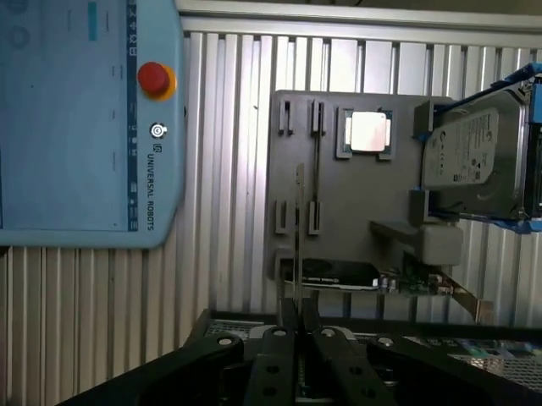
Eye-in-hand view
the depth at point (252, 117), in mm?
384 mm

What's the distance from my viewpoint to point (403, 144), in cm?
37.7 cm

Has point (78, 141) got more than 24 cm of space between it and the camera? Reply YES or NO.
YES

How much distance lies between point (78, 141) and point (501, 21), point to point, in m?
0.486 m

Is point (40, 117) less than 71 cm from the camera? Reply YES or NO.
YES

